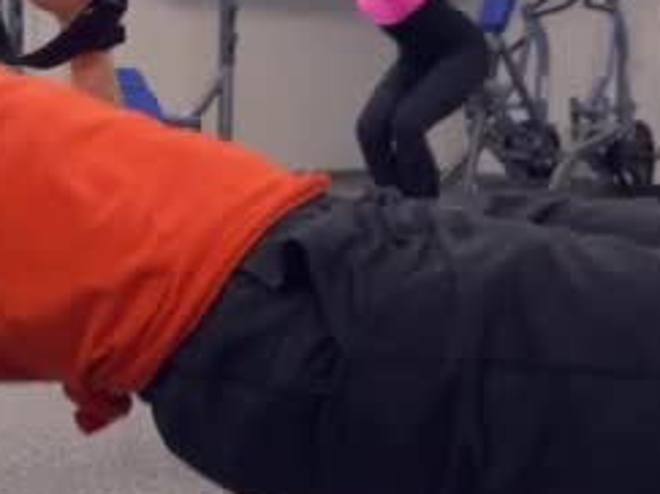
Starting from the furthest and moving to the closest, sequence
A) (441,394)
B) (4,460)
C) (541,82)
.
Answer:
(541,82) > (4,460) > (441,394)

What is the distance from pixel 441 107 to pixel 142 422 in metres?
1.97

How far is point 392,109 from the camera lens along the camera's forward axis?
155 inches

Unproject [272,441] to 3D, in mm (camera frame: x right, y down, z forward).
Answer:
(-40, 135, 883)

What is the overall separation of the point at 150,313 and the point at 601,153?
5827 mm

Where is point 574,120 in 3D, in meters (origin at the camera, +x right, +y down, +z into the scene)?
(1.26, -0.66, 6.82)

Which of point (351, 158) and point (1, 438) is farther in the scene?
point (351, 158)

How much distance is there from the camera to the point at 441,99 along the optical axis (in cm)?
385

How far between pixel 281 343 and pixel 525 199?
41 cm

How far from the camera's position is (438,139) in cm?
854

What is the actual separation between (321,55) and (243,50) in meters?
0.61

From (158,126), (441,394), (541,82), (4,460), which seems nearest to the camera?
(441,394)

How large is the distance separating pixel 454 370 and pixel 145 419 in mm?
1377

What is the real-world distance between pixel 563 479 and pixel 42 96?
19.5 inches

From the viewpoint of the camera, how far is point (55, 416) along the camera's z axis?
2140 millimetres

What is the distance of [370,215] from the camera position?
3.16 ft

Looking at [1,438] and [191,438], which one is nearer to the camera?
[191,438]

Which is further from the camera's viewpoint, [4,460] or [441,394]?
[4,460]

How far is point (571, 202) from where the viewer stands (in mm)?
1204

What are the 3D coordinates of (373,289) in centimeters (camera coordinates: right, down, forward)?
(3, 3, 88)

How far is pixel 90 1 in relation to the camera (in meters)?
1.24

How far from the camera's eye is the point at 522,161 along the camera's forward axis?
22.1 feet

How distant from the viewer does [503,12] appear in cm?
644
